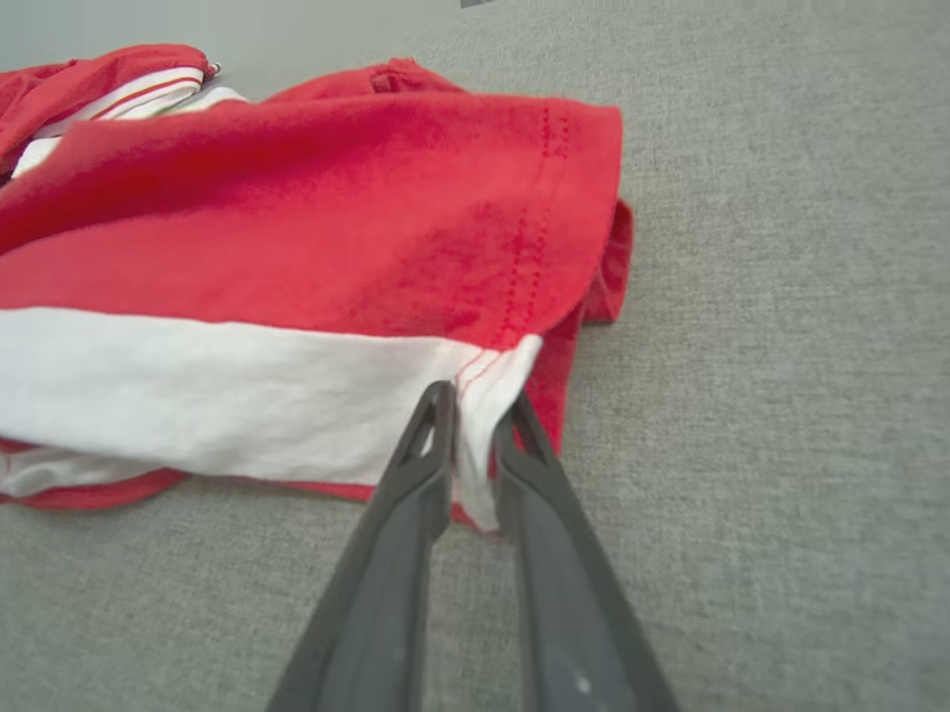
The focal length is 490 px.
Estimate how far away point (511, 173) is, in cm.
11.5
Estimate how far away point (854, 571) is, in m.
0.09
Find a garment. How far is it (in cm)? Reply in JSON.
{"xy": [192, 310], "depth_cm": 11.5}
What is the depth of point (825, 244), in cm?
12.0
